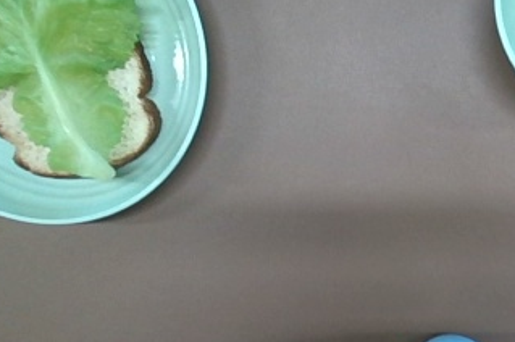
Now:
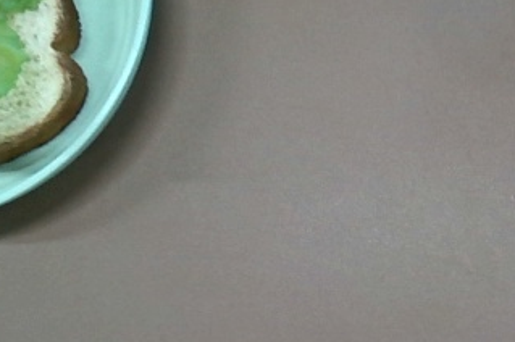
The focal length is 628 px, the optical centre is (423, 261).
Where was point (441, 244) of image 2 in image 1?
[406, 232]
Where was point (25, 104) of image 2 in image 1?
[123, 136]
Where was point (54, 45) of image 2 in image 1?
[139, 96]
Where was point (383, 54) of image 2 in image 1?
[369, 97]
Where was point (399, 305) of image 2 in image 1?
[378, 270]
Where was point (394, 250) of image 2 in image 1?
[375, 235]
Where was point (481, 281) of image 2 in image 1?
[432, 256]
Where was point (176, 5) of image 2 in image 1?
[219, 55]
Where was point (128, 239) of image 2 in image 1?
[198, 223]
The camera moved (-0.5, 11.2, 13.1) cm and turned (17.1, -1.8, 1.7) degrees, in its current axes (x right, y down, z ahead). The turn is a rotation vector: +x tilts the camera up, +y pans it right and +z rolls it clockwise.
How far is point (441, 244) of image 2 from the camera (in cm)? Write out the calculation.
In image 1: (406, 232)
Lens distortion: small
Without the rotation = (406, 232) rotated by (-17.1, 1.8, -1.7) degrees = (428, 423)
Parallax in y = 423 − 244 = 179 px
Pixels from centre = 423 − 261 = 162 px
Depth = (focal length × move down − pixels from centre × move ahead) / parallax = (628 × 11.2 − 162 × 13.1) / 179 = (7033.6 − 2122.2) / 179 = 4911.4 / 179 = 27.4 cm
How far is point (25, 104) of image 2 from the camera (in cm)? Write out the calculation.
In image 1: (123, 136)
Lens distortion: too large to triangulate
Depth ≈ 26.1 cm
